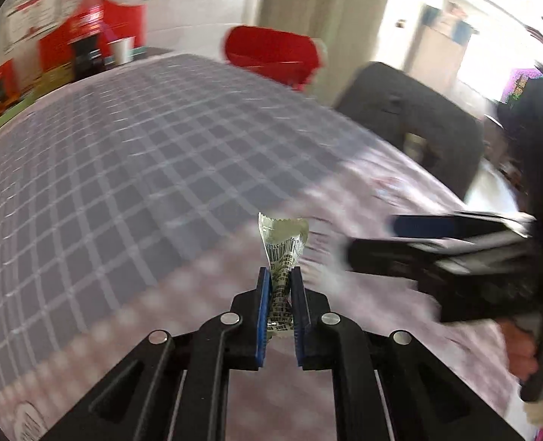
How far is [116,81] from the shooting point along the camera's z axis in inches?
15.31

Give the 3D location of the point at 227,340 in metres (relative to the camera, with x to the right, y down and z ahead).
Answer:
(-0.015, 0.040, 0.070)

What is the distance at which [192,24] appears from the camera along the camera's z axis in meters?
0.789

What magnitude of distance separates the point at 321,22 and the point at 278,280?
2.203m

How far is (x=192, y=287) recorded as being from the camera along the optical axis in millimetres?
151

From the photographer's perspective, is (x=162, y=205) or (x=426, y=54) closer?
(x=162, y=205)

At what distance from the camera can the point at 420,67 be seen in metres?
2.186

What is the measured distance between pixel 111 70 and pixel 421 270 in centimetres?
75.6

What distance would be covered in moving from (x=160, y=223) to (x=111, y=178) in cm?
9.3

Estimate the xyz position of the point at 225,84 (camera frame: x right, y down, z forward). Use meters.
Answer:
(-0.089, -0.257, 0.384)

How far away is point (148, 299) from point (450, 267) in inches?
6.74

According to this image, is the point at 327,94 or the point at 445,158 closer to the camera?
the point at 445,158

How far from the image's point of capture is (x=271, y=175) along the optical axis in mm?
234

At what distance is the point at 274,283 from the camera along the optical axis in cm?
11.6

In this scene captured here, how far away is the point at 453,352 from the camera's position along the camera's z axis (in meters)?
0.131

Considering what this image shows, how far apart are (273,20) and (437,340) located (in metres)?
2.388

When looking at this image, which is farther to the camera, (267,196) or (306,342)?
(267,196)

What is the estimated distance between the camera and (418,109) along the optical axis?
0.550 meters

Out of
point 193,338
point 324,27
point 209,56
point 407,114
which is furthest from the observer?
point 324,27

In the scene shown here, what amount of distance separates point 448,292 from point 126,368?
0.112 meters

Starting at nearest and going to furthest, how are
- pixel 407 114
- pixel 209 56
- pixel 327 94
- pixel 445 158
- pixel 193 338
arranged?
pixel 193 338 → pixel 445 158 → pixel 407 114 → pixel 209 56 → pixel 327 94

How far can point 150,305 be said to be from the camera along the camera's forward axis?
137 mm

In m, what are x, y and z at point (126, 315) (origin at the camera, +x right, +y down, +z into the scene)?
(-0.100, 0.066, 0.128)
